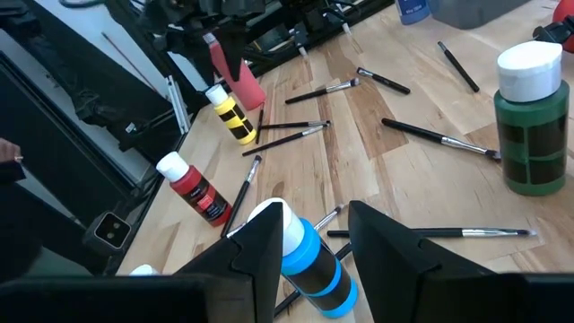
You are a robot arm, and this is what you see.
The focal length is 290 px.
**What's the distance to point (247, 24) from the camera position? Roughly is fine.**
Roughly 45 centimetres.

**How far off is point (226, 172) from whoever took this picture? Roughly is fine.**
Roughly 44 centimetres.

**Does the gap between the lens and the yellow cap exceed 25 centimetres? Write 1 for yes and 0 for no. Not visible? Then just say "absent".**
absent

